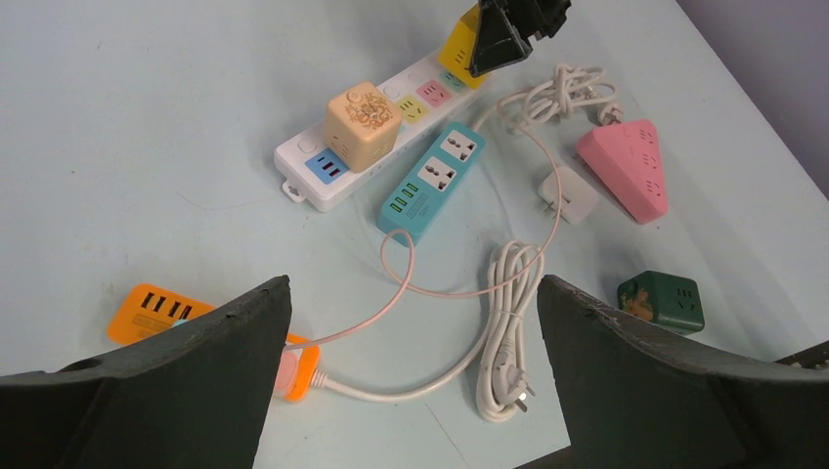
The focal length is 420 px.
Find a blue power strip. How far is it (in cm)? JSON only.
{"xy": [413, 205], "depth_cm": 42.8}
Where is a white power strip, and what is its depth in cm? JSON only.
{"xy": [424, 88], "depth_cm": 50.3}
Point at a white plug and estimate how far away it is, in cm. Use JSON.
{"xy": [580, 195], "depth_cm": 50.4}
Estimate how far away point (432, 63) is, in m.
0.525
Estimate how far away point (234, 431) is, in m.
0.102
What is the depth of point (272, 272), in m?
0.397
